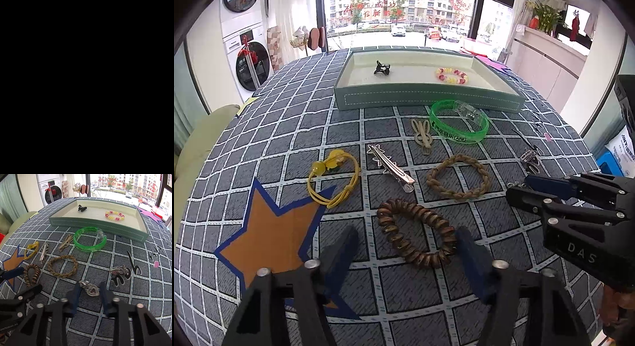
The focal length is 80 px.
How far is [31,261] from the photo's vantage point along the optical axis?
0.166m

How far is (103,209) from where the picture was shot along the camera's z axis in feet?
0.934

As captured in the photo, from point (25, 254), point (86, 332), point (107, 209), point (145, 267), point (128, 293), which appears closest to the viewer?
point (86, 332)

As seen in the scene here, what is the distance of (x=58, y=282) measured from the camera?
135 mm

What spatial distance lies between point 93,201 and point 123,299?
0.387m

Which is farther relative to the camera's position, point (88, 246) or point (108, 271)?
point (88, 246)

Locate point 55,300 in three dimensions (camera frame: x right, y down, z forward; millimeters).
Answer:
(-51, 66, 116)

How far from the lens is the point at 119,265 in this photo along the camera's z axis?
0.145 metres

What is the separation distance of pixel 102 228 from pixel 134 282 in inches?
5.70

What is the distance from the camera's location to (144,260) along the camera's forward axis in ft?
0.483

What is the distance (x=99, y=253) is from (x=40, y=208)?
127.0 cm

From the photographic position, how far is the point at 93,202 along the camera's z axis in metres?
0.308

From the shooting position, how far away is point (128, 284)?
0.404 ft

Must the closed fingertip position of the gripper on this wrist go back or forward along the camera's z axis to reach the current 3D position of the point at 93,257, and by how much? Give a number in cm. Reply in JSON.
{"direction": "forward", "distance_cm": 3.2}

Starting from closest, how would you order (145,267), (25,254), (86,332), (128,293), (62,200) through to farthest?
1. (86,332)
2. (128,293)
3. (145,267)
4. (25,254)
5. (62,200)

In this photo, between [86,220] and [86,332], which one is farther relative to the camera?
[86,220]

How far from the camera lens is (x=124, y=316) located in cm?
5.0

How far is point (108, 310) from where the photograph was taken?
0.065m

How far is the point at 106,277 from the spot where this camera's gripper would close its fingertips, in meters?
0.033

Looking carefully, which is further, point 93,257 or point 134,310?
point 93,257

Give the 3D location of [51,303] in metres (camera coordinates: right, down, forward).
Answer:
(-0.060, 0.071, 0.114)

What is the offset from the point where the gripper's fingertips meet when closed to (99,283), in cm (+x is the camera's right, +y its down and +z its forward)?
(1.5, -0.5, 0.3)

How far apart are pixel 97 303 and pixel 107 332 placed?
53 mm

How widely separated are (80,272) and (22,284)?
13.5 centimetres

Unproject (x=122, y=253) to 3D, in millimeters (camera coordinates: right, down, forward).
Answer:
(76, -15, 160)

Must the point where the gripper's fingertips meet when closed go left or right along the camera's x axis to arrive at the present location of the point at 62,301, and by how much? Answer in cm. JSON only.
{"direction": "left", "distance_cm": 3.1}

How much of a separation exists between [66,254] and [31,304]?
0.124 m
